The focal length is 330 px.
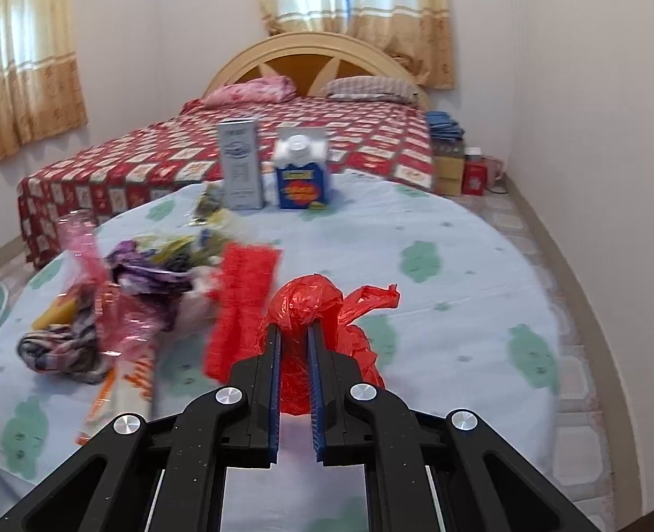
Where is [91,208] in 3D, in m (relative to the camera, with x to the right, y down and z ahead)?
(-0.753, -0.181, 0.858)

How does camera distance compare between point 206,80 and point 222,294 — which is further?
point 206,80

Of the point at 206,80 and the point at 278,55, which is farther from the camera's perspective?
the point at 206,80

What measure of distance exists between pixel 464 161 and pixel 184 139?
6.072ft

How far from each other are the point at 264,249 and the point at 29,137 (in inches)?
92.84

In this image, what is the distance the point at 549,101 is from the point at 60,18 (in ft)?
10.90

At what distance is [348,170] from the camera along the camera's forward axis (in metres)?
0.64

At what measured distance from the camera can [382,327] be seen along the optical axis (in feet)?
0.84

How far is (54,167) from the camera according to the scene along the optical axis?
39.82 inches

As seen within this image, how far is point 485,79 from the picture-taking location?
6.516 feet

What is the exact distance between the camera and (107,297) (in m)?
0.20

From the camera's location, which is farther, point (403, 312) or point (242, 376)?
point (403, 312)

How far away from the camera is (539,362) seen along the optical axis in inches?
7.97

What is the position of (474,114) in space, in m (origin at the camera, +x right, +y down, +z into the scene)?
(1.160, -1.125, 2.161)

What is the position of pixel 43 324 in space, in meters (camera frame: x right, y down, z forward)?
(-0.238, 0.055, 0.201)

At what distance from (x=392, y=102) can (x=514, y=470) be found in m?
2.21

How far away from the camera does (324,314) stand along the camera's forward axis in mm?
127

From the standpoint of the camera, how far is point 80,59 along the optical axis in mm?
1658

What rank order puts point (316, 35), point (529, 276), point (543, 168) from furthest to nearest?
point (316, 35) → point (543, 168) → point (529, 276)

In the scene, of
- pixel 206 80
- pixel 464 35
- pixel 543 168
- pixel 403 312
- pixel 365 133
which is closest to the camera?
pixel 403 312

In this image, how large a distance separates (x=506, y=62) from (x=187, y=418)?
2.74m

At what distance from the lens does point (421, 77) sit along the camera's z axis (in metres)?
2.08

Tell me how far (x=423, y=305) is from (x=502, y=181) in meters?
2.55
